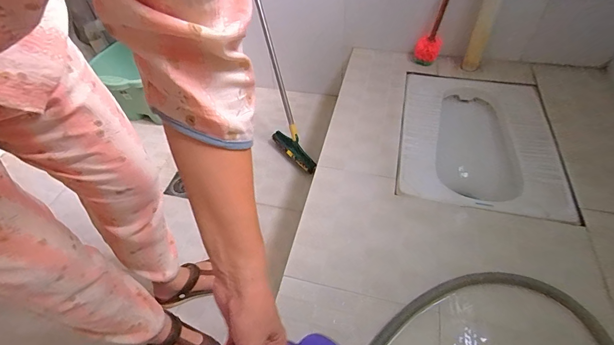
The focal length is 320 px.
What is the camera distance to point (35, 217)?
0.430 metres

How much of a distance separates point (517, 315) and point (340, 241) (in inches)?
13.83

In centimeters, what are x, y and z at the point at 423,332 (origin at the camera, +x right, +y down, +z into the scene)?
(21.2, 29.0, 58.1)

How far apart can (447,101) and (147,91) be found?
1.049m

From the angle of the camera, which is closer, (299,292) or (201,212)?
(201,212)

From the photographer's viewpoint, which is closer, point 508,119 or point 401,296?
point 401,296

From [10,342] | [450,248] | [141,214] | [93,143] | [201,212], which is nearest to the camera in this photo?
[201,212]

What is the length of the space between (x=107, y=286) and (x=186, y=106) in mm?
472

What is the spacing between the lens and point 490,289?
2.018 feet

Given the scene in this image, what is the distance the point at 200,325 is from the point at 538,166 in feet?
3.266

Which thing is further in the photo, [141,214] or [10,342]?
[10,342]

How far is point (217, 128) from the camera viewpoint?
0.281m

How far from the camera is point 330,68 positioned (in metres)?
1.387

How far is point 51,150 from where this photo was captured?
0.450 metres

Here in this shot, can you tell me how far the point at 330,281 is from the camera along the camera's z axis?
0.640 metres

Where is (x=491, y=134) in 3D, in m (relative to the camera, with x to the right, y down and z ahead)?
(0.574, -0.119, 0.996)

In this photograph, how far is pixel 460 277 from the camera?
636mm

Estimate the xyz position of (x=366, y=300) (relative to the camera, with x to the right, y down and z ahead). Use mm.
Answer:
(115, 248, 618)

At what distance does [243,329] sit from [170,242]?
0.538 metres

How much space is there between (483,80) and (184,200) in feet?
3.602

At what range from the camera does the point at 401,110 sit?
3.260 feet

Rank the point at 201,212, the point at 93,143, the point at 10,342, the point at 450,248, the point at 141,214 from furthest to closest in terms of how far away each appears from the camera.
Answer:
the point at 10,342, the point at 450,248, the point at 141,214, the point at 93,143, the point at 201,212

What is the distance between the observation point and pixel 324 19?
1.262 m
